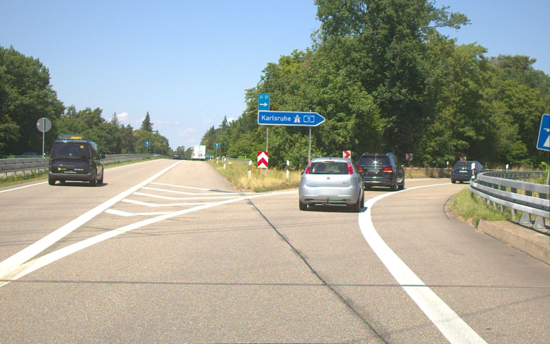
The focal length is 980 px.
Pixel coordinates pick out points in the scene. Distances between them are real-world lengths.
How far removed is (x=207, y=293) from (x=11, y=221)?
33.6 feet

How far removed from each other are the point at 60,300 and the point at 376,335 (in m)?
3.40

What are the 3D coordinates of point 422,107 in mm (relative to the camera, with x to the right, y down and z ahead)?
(11601, -4727, 76144)

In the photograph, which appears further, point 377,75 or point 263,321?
point 377,75

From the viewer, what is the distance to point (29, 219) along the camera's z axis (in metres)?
20.6

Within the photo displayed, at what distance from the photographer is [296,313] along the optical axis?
9.53 m

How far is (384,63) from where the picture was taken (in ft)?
246

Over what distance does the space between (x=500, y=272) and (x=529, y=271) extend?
0.45 metres

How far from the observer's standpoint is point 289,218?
75.5 ft

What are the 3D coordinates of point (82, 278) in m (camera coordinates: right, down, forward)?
(-2.27, 1.30, 11.68)

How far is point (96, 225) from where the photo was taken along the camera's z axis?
63.2 ft

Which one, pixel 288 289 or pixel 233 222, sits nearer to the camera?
pixel 288 289

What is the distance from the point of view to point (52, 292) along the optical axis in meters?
10.5

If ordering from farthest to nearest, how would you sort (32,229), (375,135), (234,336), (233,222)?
(375,135), (233,222), (32,229), (234,336)

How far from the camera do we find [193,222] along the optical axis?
20810 millimetres

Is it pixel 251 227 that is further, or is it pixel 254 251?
pixel 251 227

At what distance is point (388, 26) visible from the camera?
2884 inches

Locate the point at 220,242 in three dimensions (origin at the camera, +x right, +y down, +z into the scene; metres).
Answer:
(-0.89, 1.24, 16.53)

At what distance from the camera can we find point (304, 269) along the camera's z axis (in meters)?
13.1

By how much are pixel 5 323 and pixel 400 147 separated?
6816 centimetres

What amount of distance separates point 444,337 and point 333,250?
7322 mm

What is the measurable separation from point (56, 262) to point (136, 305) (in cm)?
371

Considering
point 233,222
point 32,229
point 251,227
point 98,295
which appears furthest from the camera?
point 233,222
